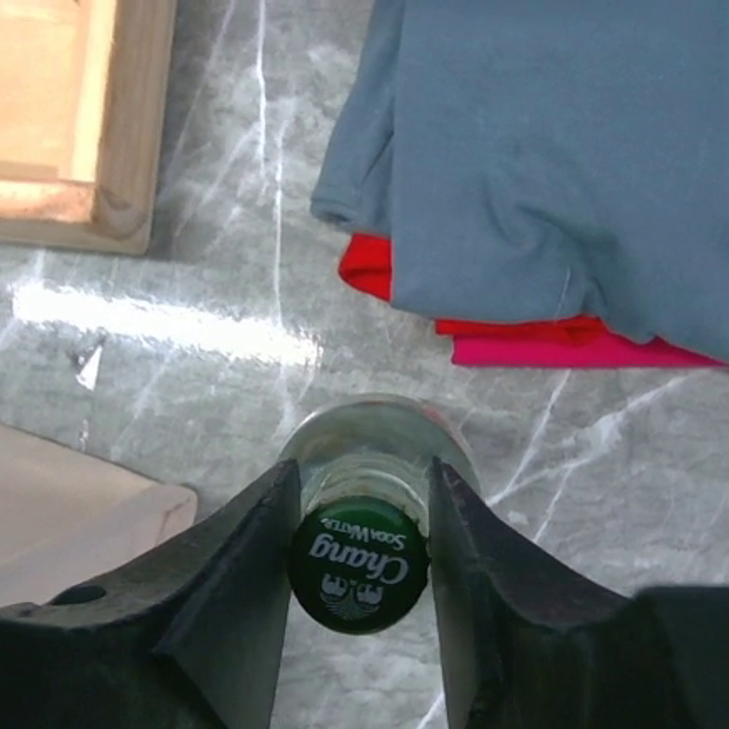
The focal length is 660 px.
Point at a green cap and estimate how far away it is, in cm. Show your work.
Position in the image: (359, 554)
Edges: (289, 565), (427, 565)
Span in pixels = 427 - 289 = 138 px
Real span ~ 2.6 cm
Distance = focal length * real span / span in pixels = 660 * 2.6 / 138 = 12.4 cm
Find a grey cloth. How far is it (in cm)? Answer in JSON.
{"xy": [678, 170], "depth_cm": 22.7}
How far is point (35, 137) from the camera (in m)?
0.290
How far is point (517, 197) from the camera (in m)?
0.235
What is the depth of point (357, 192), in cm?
25.7
